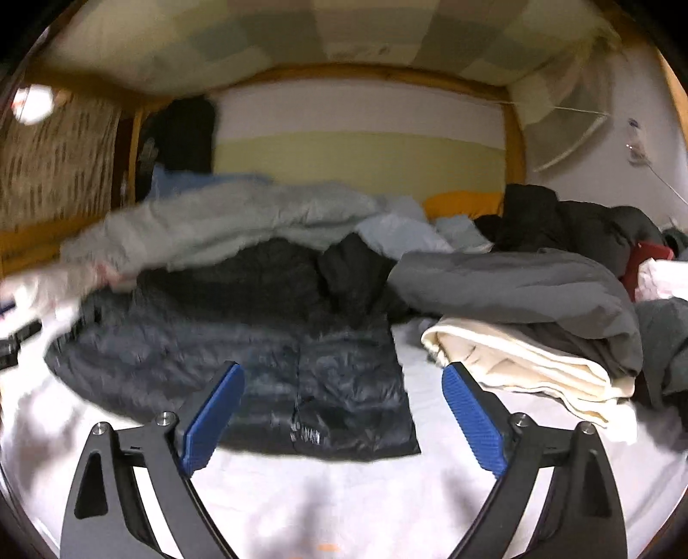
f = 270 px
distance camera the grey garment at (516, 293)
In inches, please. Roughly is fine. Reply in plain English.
About 9 inches.
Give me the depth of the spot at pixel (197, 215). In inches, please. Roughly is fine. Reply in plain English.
About 30 inches from the camera.
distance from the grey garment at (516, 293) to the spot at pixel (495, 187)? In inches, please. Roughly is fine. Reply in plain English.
My estimate is 45 inches.
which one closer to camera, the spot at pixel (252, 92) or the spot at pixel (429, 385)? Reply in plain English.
The closer one is the spot at pixel (429, 385).
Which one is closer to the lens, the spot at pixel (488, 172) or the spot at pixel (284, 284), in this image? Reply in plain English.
The spot at pixel (284, 284).
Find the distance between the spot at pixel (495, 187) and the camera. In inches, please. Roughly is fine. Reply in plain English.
The camera is 43 inches from the spot at pixel (495, 187).
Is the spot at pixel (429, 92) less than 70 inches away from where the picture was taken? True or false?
True
